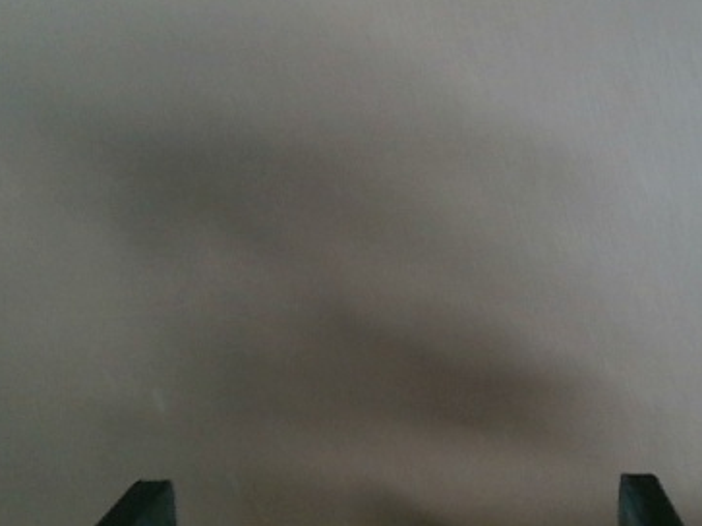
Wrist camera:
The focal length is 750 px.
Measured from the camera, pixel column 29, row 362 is 221 mm away.
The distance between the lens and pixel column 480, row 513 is 203 mm.
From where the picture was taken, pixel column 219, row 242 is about 204 mm away.
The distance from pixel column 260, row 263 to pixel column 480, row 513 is 89 mm.
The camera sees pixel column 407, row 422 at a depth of 203 mm.
